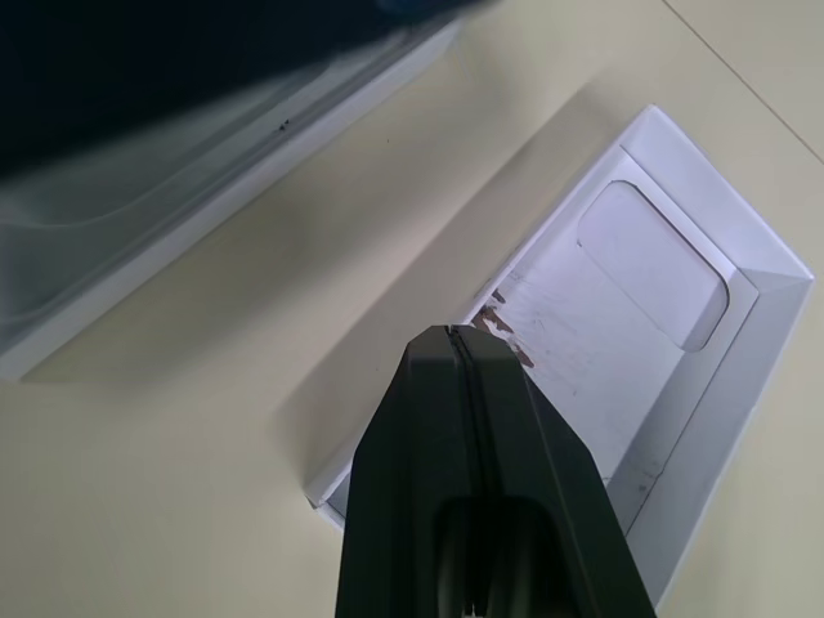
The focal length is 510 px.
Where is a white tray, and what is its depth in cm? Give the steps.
Position in the image: (648, 308)
Edge pixels: (535, 234), (738, 437)
Apparent span = √((738 - 535)² + (437 - 234)²) = 287 px
Actual span ≈ 10.0 cm
Depth = focal length · actual span / apparent span = 510 · 10.0 / 287 = 17.8 cm
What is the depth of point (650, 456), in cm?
17.4
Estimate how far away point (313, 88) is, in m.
0.165
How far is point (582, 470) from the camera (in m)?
0.064
